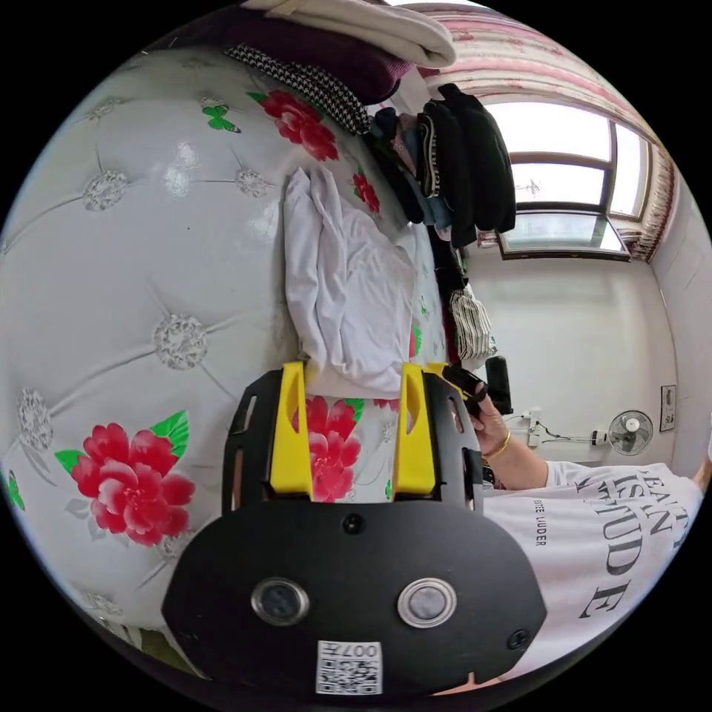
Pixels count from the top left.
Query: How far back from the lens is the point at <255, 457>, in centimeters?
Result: 6.6 centimeters.
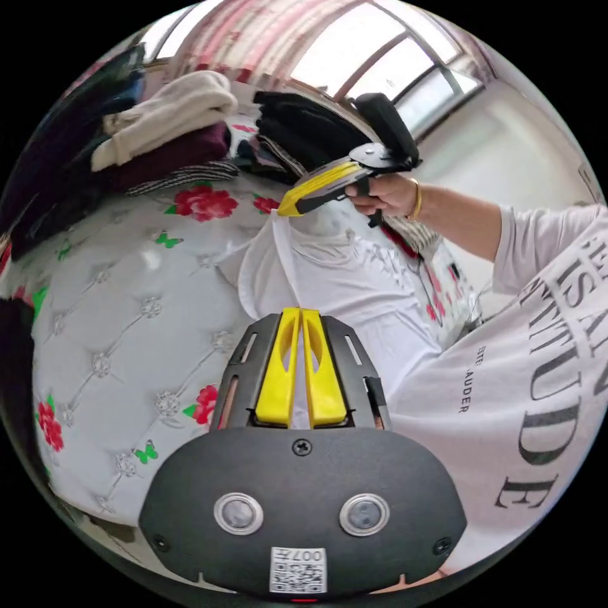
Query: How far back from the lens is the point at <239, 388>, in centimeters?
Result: 6.8 centimeters.
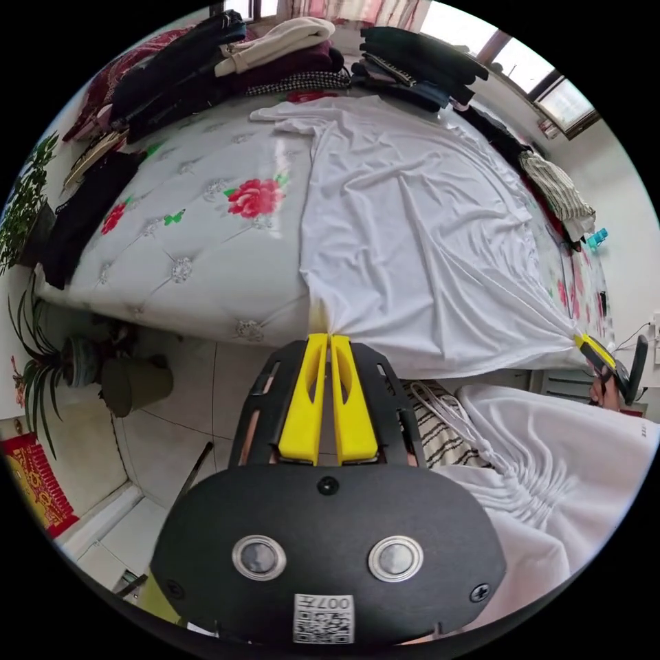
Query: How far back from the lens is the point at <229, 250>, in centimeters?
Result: 19.8 centimeters.
